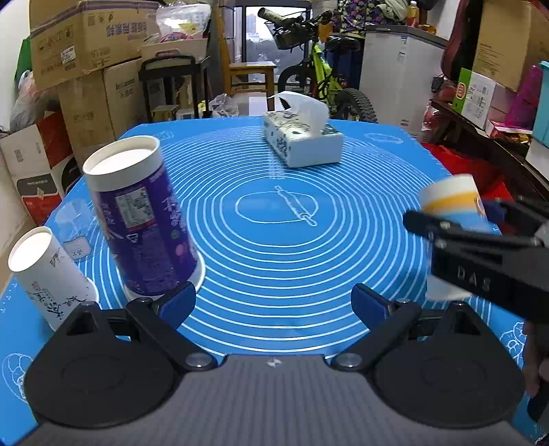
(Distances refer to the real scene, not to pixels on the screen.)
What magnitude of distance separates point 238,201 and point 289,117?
17.3 centimetres

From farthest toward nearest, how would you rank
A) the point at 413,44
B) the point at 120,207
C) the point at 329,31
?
the point at 329,31, the point at 413,44, the point at 120,207

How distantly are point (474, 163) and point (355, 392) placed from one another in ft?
3.665

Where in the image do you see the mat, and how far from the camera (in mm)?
(275,240), 257 mm

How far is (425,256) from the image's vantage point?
9.57 inches

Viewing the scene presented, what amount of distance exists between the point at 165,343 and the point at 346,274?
0.190m

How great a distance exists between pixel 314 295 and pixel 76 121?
2.961ft

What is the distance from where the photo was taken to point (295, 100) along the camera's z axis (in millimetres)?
355

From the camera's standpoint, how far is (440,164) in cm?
42.2

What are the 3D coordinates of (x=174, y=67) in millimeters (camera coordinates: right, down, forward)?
(-297, -463, 614)

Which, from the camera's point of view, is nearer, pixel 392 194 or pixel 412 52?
pixel 392 194

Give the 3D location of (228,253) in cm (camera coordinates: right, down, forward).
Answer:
(-4.5, 2.8, 24.3)

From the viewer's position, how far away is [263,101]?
7.279ft

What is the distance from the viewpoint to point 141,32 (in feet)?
2.012

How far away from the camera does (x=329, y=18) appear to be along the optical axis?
107.0 cm

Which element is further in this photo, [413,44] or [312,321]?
[413,44]

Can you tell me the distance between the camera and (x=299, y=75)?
134.5 cm

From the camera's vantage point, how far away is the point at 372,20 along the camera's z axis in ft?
4.376

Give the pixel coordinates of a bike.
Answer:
(326, 79)
